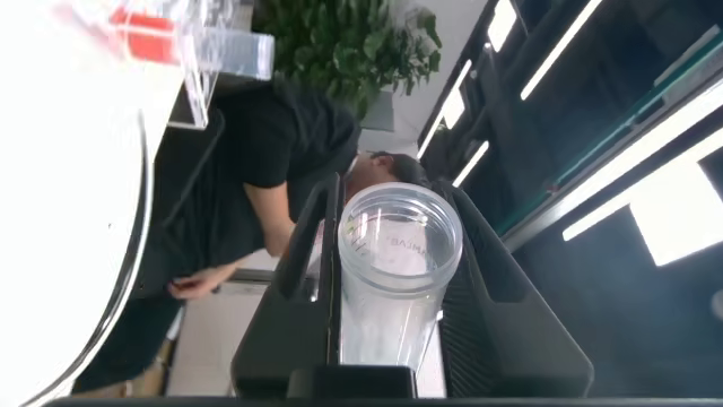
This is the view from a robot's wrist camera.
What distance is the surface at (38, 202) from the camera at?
0.21 metres
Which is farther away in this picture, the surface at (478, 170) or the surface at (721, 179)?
The surface at (478, 170)
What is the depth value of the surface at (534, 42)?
3.90 metres
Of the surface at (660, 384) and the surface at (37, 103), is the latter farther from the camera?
Nope
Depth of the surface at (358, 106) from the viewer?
3.22 metres
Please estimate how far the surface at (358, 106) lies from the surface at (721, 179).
2.54 metres
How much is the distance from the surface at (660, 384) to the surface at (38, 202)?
3.66 metres
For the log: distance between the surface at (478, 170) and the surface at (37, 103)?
5.07 metres
